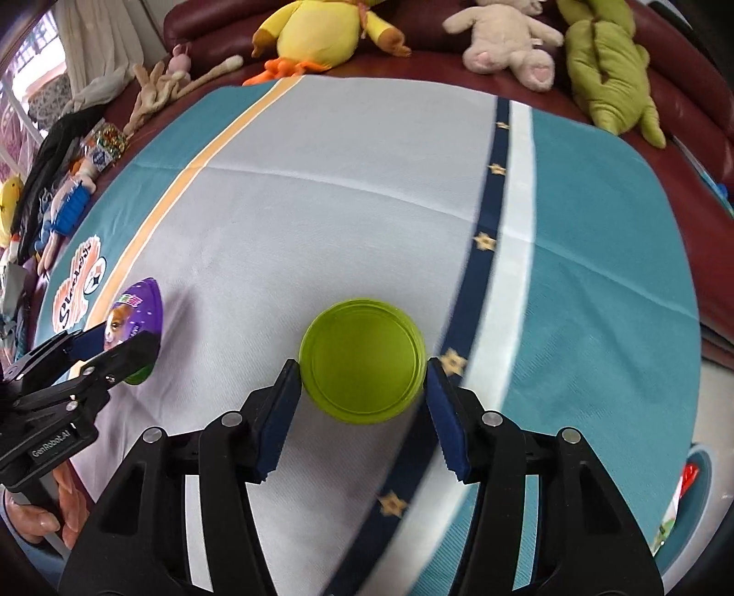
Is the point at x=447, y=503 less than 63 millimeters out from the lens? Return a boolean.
false
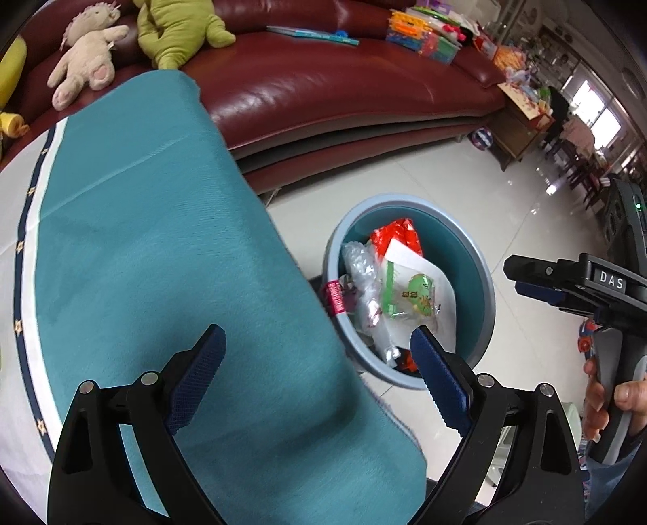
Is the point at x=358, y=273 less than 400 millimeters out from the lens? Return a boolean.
true
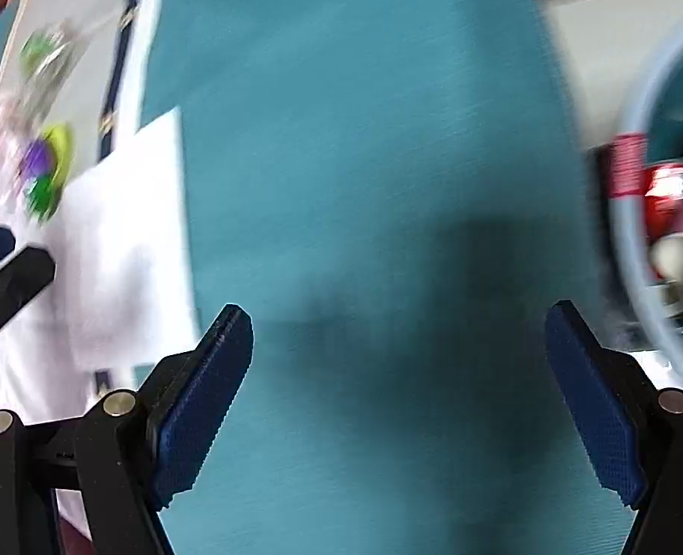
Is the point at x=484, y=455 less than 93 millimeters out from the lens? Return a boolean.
false
